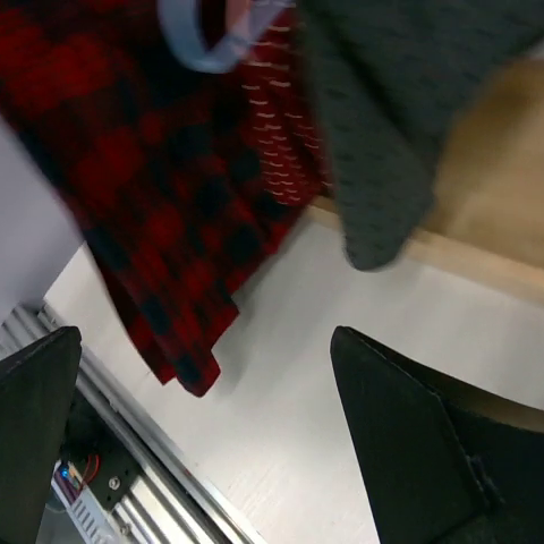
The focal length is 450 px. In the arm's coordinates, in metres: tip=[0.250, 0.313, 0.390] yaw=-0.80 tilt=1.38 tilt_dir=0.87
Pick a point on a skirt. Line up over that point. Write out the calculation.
Skirt: pixel (279, 102)
Spot straight below the gripper: (385, 450)
Error right in the picture ≈ 0.013 m, ignoring height (the point only appears left of the landing spot because of the viewpoint)
Error up in the picture ≈ 0.187 m
Picture right, in the arm's axes = (cos(yaw), sin(yaw)) = (cos(-0.80), sin(-0.80)) = (0.697, -0.717)
Picture up, in the arm's axes = (-sin(yaw), cos(yaw)) = (0.717, 0.697)
Move = error right × picture right + error up × picture up = 0.013 × (0.697, -0.717) + 0.187 × (0.717, 0.697) = (0.143, 0.121) m
Target = tip + move = (0.250, 0.313) + (0.143, 0.121) = (0.393, 0.434) m
Distance to move = √(0.143² + 0.121²) = 0.187 m
Lined up before the move (within 0.02 m)? 0.187 ≥ 0.02, so no
